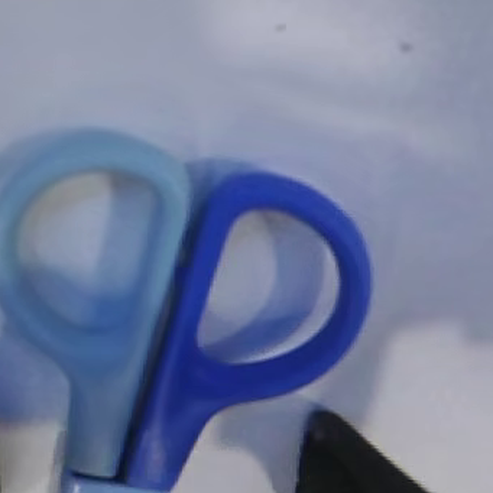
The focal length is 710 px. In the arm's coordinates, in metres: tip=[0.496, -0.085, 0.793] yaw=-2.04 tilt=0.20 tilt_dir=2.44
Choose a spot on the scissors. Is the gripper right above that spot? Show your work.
Scissors: pixel (145, 386)
Where the gripper would land: (143, 435)
Offset right in the image ≈ 0.000 m
Offset up in the image ≈ 0.017 m
Image right, in the arm's axes = (cos(yaw), sin(yaw)) = (cos(-2.04), sin(-2.04)) = (-0.452, -0.892)
Image up, in the arm's axes = (-sin(yaw), cos(yaw)) = (0.892, -0.452)
Move = offset right × image right + offset up × image up = 0.000 × (-0.452, -0.892) + 0.017 × (0.892, -0.452) = (0.015, -0.008) m
New position = tip + move = (0.496, -0.085) + (0.015, -0.008) = (0.511, -0.093) m
Length of the move = √(0.015² + (-0.008)²) = 0.017 m
Lined up (within 0.02 m)? 0.017 < 0.02, so yes
